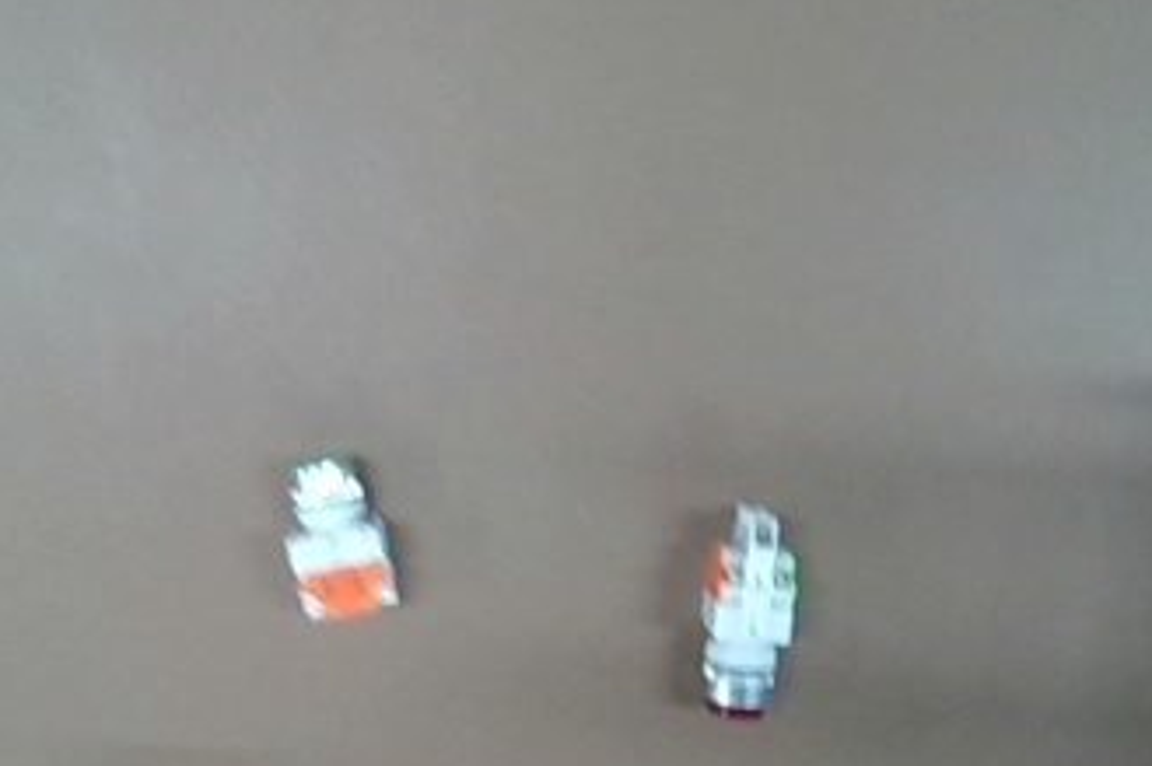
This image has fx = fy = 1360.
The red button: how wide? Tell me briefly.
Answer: About 3.7 centimeters across.
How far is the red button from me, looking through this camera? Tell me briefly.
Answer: Looks like 53.6 centimeters.
